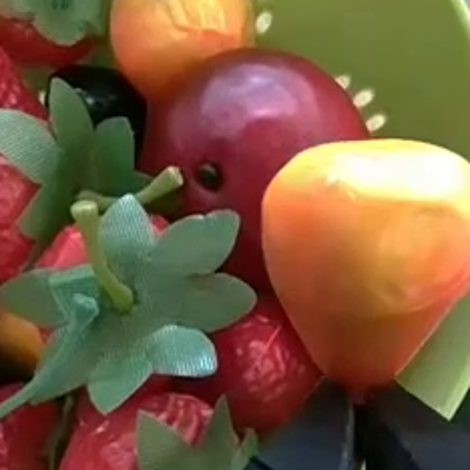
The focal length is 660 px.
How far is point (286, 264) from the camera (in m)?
0.092
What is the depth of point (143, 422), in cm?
9.9
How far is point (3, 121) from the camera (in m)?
0.113
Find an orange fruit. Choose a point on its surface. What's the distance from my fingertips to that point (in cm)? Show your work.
Where the fingertips would meet: at (369, 413), depth ≈ 10.9 cm
Orange fruit: at (376, 256), depth ≈ 8.6 cm
Ahead = object depth - fingertip depth = 8.6 - 10.9 = -2.3 cm
Right of the fingertips ≈ -0.1 cm
Down from the fingertips ≈ -2.4 cm
Distance = √(ahead² + right² + down²) = √((-2.3)² + (-0.1)² + (-2.4)²) = 3.3 cm
